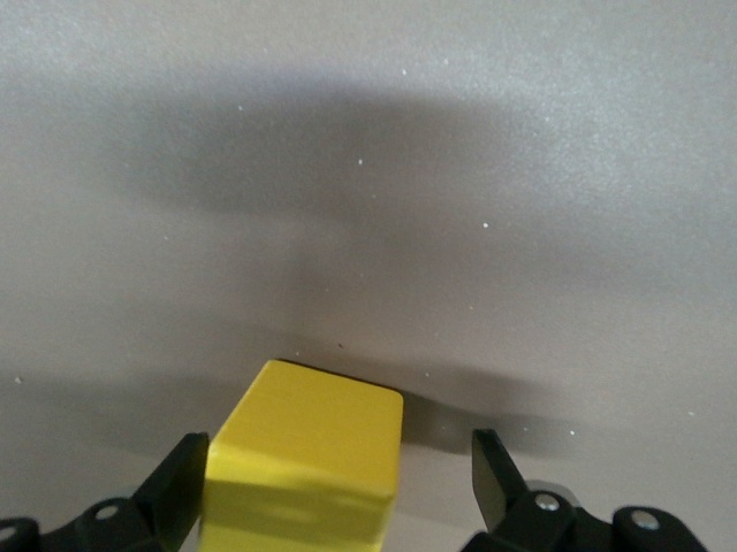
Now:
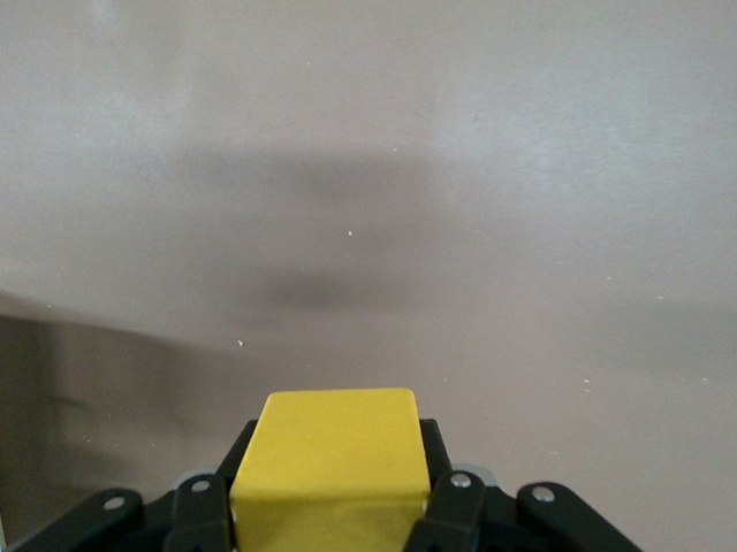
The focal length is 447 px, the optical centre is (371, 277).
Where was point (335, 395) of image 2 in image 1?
moved
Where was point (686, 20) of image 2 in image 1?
out of view
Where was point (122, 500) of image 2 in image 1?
on the gripper
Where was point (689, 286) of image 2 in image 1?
[548, 205]
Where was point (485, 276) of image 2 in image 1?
[61, 137]
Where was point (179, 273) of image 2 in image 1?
out of view
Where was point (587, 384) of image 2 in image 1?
hidden
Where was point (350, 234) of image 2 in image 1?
out of view
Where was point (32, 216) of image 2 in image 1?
out of view
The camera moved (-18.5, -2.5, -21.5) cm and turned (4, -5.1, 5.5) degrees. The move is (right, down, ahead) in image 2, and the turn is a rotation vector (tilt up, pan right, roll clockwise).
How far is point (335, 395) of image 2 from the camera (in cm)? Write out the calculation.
Match in image 1: it moved, so can't triangulate
Estimated depth ≈ 14.7 cm
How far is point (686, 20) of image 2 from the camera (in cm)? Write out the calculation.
Match in image 1: out of view, so can't triangulate
Estimated depth ≈ 30.0 cm
